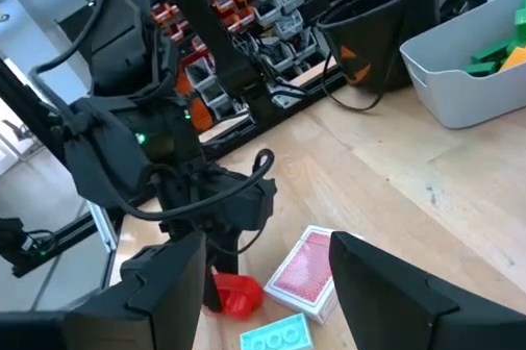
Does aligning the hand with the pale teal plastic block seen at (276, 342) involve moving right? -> Yes
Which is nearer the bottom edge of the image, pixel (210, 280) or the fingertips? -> Pixel (210, 280)
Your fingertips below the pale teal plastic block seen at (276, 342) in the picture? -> No
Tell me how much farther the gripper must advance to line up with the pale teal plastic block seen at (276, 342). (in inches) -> About 5.2 in
